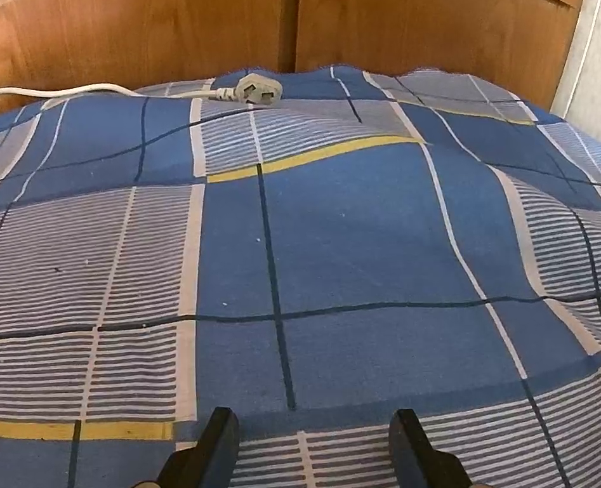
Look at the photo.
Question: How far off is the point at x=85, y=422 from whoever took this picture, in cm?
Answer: 11.2 centimetres from the camera.

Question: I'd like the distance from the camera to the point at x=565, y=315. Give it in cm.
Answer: It's roughly 15.7 centimetres from the lens.

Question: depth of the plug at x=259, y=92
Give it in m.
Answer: Close to 0.304 metres.

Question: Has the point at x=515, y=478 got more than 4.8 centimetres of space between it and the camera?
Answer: Yes

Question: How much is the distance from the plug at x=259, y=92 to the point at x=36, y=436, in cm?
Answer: roughly 28.3 centimetres

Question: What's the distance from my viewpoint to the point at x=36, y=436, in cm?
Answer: Depth: 10.4 centimetres.

